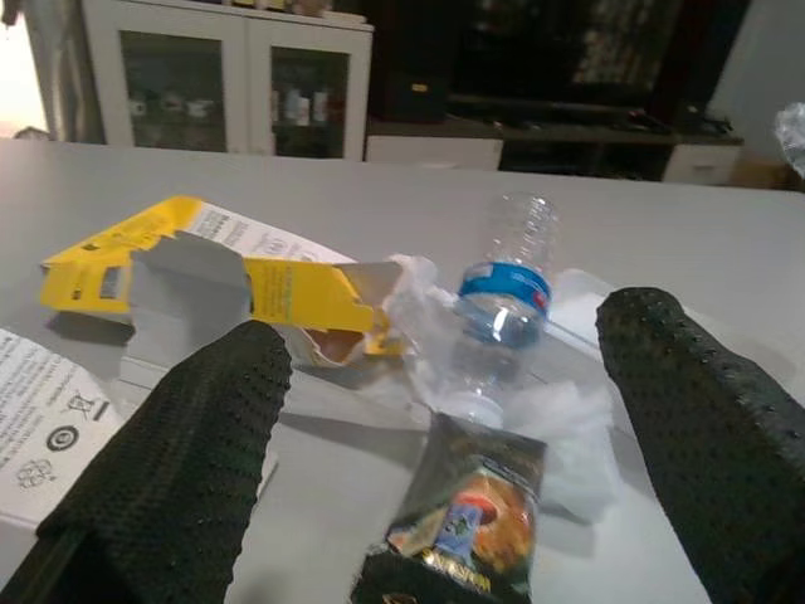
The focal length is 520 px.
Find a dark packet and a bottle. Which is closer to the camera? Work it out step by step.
Dark packet: at (459, 541), depth ≈ 17.0 cm
Bottle: at (505, 295), depth ≈ 28.0 cm
Comparison: 17.0 < 28.0
Closer: dark packet
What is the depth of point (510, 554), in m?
0.170
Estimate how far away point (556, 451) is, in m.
0.238
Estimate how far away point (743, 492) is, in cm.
6.4
